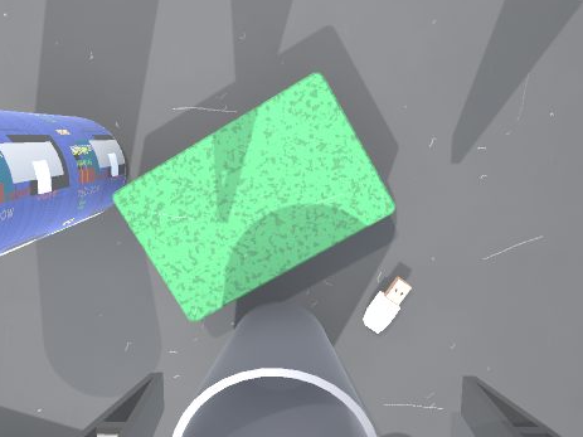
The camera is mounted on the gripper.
Question: side-to-side offset of the can at (25, 179) from fingertips
In metres, please.
Answer: left 0.093 m

Question: Find how much the sponge at (254, 198) is above or below the end effector axis, per the wrist camera. In metres, please.
Answer: up 0.058 m

Question: How much must you move, and which ways, to put your fingers on the cup at (276, 399)? In metres, please.
Answer: left 0.013 m, down 0.054 m and forward 0.083 m

Question: For alignment with pixel (175, 285), how should the TCP move sideways and vertically in the tool frame? In metres, please.
Answer: left 0.060 m and up 0.016 m

Question: Compute the x-y correction (end-effector frame, no approach) needed to point the gripper at pixel (577, 218). In metres, please.
Answer: right 0.144 m and up 0.044 m

Question: How far would my fingertips travel in a straight line to get to the plug at (385, 305)? In metres, please.
Answer: approximately 0.093 m

